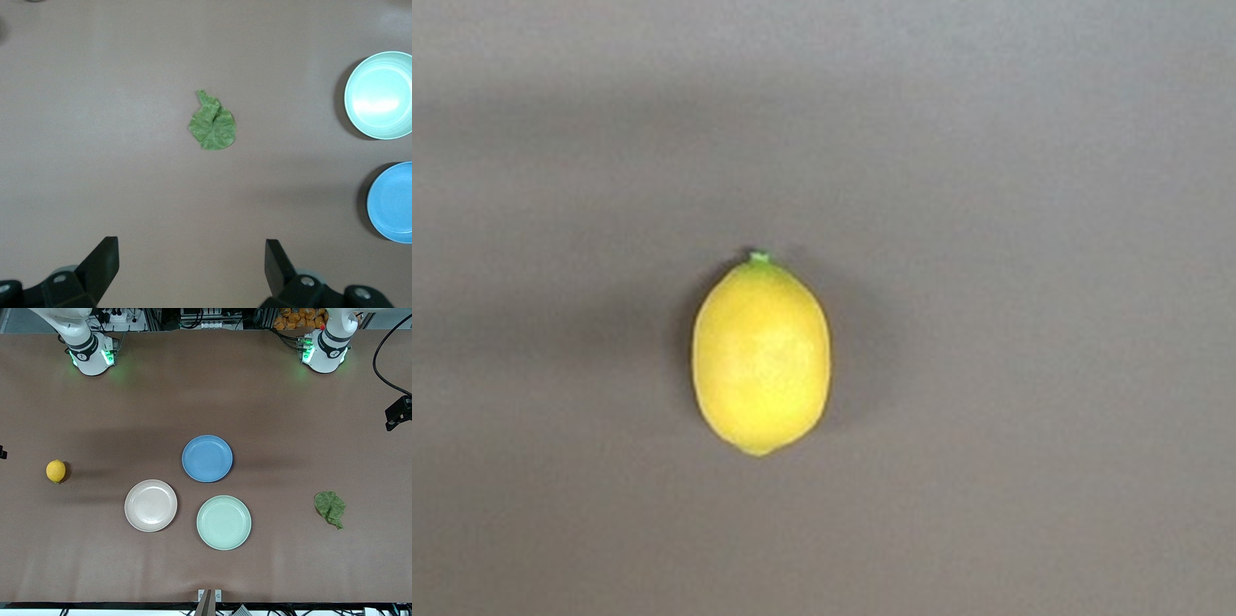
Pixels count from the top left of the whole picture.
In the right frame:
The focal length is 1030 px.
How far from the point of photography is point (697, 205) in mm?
479

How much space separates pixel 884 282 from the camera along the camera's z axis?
492mm

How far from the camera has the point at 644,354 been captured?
0.497 m

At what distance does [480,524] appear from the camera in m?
0.517

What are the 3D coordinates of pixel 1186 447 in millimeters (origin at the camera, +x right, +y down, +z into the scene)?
(176, 68, 518)

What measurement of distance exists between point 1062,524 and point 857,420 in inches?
4.59

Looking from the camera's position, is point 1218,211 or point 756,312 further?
point 1218,211

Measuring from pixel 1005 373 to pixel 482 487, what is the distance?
0.267m

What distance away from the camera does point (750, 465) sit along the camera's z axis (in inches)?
20.22

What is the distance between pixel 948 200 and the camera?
482 mm

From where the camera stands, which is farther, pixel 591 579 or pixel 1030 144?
pixel 591 579

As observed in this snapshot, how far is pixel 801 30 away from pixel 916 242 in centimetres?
11.1

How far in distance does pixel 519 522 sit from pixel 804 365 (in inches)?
7.22

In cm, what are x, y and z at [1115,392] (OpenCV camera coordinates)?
(13.9, 4.0, 50.9)

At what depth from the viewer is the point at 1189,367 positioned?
1.663 feet

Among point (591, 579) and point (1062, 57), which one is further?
point (591, 579)

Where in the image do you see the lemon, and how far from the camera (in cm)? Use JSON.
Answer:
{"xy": [761, 357], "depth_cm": 44.2}

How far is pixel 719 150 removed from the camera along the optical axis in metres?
0.473
